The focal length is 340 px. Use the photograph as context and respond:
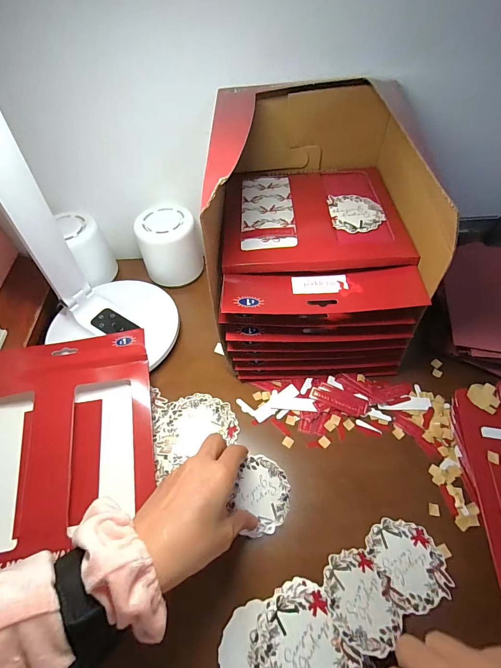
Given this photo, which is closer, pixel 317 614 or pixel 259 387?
pixel 317 614

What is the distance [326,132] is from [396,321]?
0.813ft

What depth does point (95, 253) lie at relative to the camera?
478 millimetres

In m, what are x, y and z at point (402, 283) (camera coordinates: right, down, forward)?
(0.147, -0.049, 0.326)

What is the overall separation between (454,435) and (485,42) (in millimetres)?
675

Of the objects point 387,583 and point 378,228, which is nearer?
point 387,583

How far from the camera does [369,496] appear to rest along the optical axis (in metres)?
0.339

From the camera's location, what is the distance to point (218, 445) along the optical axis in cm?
30.5

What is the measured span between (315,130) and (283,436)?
365mm

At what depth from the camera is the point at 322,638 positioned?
0.841 feet

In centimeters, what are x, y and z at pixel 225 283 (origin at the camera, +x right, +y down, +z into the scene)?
(-2.5, -5.0, 33.8)

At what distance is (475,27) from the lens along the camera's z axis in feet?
1.913

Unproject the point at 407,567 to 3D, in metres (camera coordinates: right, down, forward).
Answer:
(0.140, 0.209, 0.301)

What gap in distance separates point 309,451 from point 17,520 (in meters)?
0.289

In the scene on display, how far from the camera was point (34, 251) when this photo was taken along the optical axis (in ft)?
1.141

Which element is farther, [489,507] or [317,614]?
[489,507]

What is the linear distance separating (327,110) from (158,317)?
32.3 centimetres

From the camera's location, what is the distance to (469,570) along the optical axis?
0.292 meters

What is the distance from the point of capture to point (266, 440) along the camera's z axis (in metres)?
0.374

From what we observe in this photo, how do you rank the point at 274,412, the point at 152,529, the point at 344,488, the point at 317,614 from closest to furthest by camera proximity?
the point at 152,529 → the point at 317,614 → the point at 344,488 → the point at 274,412

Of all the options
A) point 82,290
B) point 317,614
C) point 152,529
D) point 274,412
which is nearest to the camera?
point 152,529

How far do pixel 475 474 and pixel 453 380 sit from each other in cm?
12.1

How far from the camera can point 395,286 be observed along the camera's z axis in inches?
12.87
